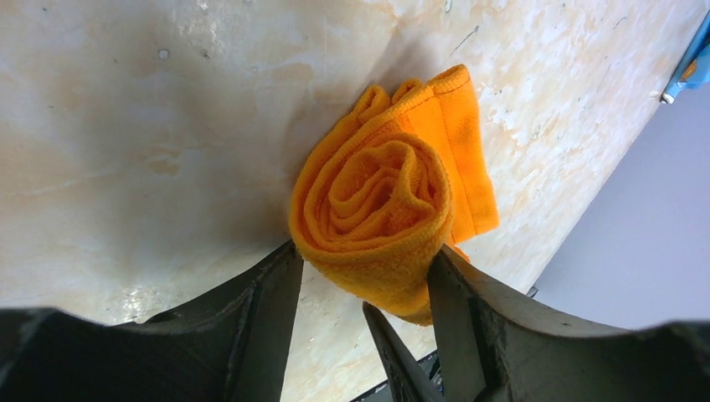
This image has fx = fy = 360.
Prompt: What's the lateral misalignment of the towel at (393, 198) relative to the jaws? Answer in meters. Count right as positive.
Response: +0.010

Prompt: Where along the depth axis is the towel, counting from the camera? Answer in meters.
Response: 0.118

